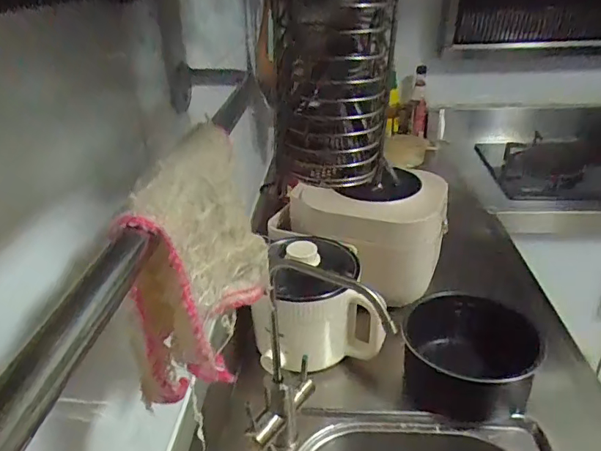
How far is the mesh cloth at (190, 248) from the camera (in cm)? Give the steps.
Edges: (192, 129), (231, 382)
True size ≈ 14.0 cm
Apparent size = sqrt((231 - 192)^2 + (382 - 129)^2) = 256 px
Focal length ≈ 480 px
Distance from the camera = focal length * true size / apparent size = 480 * 14.0 / 256 = 26.2 cm
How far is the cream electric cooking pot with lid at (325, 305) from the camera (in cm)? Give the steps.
Edges: (318, 237), (318, 371)
True size ≈ 20.3 cm
Apparent size = 371 - 237 = 134 px
Distance from the camera = focal length * true size / apparent size = 480 * 20.3 / 134 = 72.7 cm
